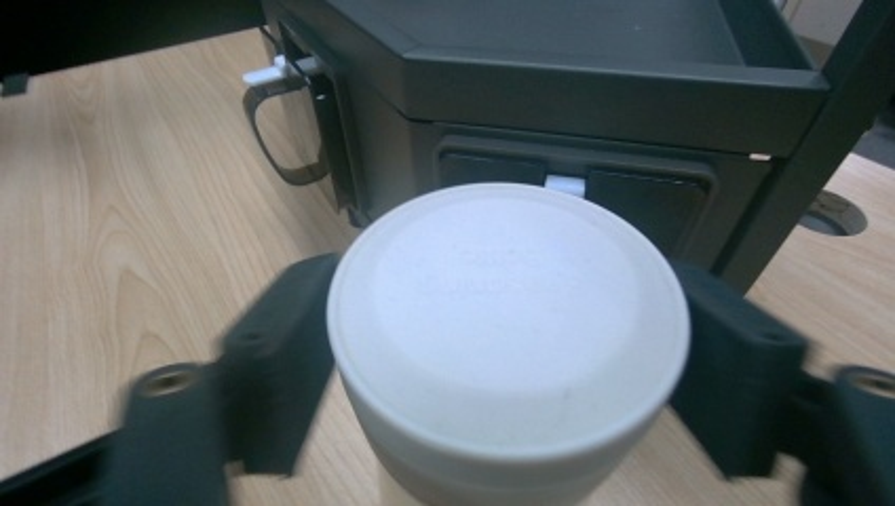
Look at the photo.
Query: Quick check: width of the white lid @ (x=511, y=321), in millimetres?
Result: 60 mm
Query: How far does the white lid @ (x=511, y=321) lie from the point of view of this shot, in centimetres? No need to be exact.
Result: 8 cm
